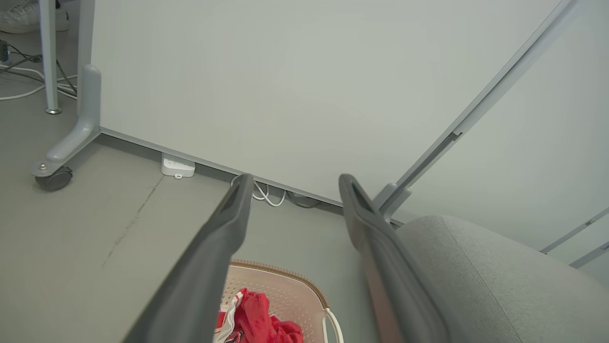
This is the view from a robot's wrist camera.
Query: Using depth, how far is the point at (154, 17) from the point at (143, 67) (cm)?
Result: approximately 12.0 cm
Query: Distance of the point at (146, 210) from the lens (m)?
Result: approximately 0.587 m
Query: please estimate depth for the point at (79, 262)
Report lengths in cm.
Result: approximately 44.0 cm
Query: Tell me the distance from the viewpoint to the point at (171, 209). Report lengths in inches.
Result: approximately 24.6 in
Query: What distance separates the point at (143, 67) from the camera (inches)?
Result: approximately 21.4 in
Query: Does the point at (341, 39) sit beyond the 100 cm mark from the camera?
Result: nope
